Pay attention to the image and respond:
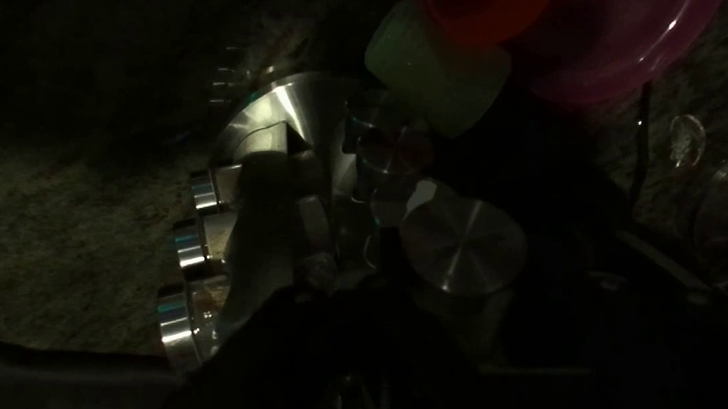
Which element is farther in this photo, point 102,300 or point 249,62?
point 102,300

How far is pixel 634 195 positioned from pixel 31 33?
538mm

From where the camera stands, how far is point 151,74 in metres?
0.365

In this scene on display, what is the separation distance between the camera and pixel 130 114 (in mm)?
377

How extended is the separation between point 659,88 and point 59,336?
0.608 meters

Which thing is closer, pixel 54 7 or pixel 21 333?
pixel 54 7

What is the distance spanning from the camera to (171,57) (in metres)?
0.361

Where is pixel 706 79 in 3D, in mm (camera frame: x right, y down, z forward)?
(315, -115, 448)

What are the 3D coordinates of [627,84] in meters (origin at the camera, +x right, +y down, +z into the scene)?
(0.220, -0.101, 0.409)

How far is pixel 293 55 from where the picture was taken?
37.6 cm

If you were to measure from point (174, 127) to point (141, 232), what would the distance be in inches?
4.14

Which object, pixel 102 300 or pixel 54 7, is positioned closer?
pixel 54 7

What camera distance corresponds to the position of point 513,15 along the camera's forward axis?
0.288m

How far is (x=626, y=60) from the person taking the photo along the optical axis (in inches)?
15.89

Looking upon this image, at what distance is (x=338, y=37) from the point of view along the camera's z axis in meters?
0.375

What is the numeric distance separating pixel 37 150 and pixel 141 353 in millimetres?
231

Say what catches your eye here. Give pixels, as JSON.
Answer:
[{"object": "steel-lidded bottle", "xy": [463, 244]}]

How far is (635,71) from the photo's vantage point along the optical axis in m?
0.403
